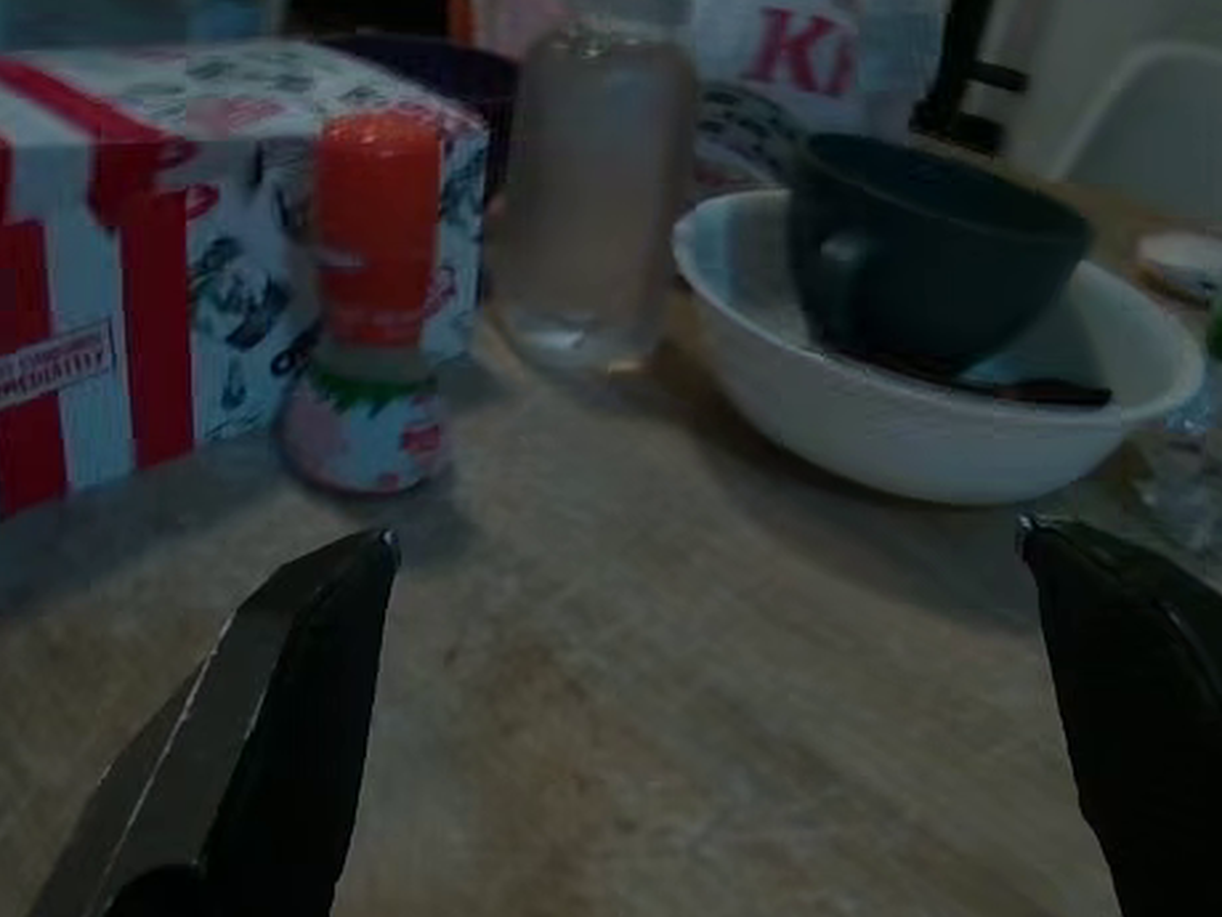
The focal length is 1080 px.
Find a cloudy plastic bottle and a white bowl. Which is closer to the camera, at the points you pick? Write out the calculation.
Cloudy plastic bottle: pixel (596, 158), depth: about 37.2 cm
White bowl: pixel (917, 439), depth: about 33.1 cm
Depths: 33.1 < 37.2
Closer: white bowl
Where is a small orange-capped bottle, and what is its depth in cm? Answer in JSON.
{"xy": [370, 304], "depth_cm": 30.8}
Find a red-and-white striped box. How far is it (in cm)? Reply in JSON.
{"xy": [57, 261], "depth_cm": 28.0}
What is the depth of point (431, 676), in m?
0.266
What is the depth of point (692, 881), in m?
0.226
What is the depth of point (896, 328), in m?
0.358
